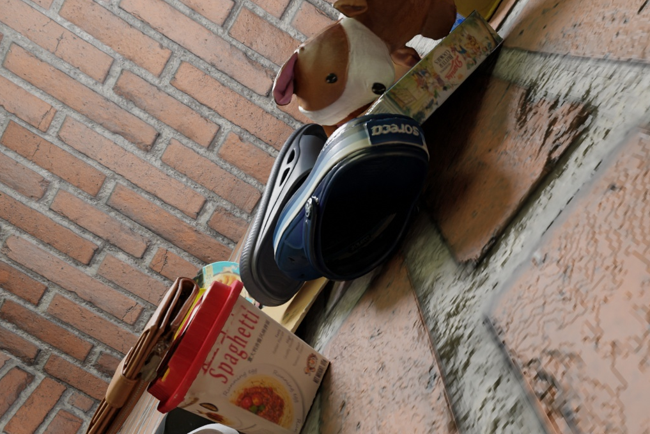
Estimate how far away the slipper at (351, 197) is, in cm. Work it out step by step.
Edge pixels: (409, 116), (303, 280)
Real size parallel to the image plane ≈ 17.4 cm
Size in pixels = √((409 - 303)² + (280 - 116)²) = 195 px
Focal length ≈ 590 px
Distance from the camera = focal length · real size / size in pixels = 590 · 17.4 / 195 = 52.6 cm
